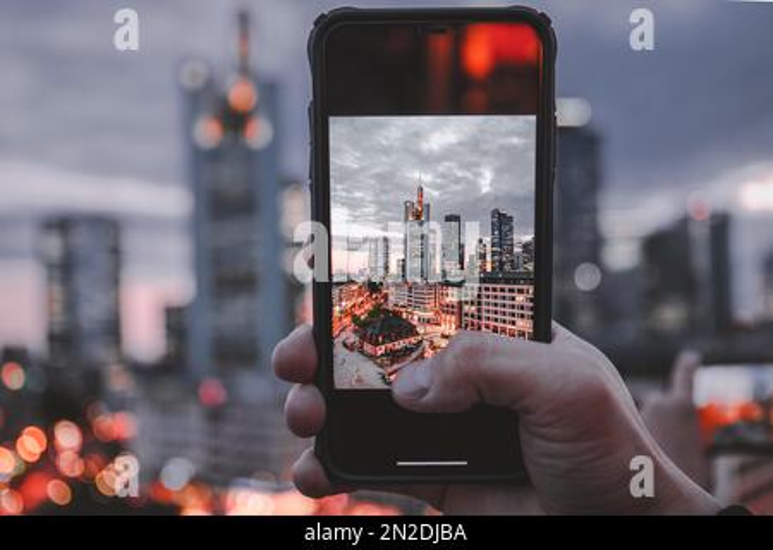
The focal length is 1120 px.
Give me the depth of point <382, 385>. 37.7 centimetres
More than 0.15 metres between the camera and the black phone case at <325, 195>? yes
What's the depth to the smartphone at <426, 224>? 36.5 centimetres
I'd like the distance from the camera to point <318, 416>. 37.8 centimetres
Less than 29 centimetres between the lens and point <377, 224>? no
